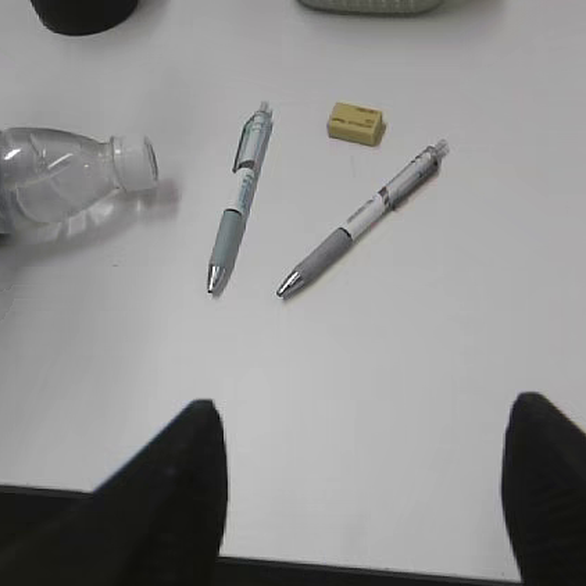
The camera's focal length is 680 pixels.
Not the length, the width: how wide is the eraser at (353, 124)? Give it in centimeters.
2.3 centimeters.
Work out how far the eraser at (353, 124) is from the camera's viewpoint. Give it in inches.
17.0 inches.
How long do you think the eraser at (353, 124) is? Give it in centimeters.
3.5 centimeters.
